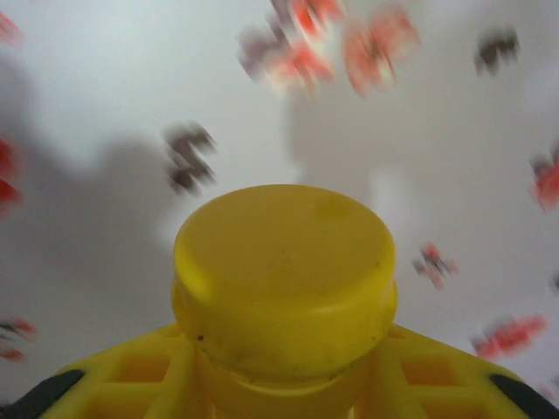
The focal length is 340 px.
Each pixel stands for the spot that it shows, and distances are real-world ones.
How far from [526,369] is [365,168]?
506 millimetres

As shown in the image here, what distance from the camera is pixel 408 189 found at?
37.2cm

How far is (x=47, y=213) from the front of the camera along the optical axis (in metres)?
0.322

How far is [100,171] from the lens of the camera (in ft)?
1.022

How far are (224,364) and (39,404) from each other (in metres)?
0.029

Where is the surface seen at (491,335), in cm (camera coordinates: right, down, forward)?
(32.3, 19.3, 51.8)

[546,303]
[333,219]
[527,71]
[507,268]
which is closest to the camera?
[333,219]

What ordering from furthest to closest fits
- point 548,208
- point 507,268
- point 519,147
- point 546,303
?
point 546,303, point 507,268, point 548,208, point 519,147

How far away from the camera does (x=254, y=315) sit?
0.055m

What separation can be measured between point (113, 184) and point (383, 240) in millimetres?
308

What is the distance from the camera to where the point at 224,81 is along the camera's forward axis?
29.2 centimetres

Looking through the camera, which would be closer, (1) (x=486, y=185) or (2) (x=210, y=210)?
(2) (x=210, y=210)

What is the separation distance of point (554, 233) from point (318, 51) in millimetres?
387

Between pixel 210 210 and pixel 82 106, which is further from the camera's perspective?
pixel 82 106

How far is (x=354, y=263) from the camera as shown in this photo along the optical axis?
2.48 inches

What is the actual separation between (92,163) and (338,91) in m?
0.232

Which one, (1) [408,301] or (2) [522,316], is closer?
(1) [408,301]

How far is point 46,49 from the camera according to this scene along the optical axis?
0.260 m

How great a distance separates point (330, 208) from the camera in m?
0.078

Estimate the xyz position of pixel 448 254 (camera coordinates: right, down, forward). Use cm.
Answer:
(21.1, 5.6, 42.6)

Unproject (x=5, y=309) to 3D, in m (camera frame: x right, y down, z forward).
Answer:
(-0.294, 0.107, 0.364)

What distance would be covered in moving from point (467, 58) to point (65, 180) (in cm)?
38.5

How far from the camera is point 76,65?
0.882 feet
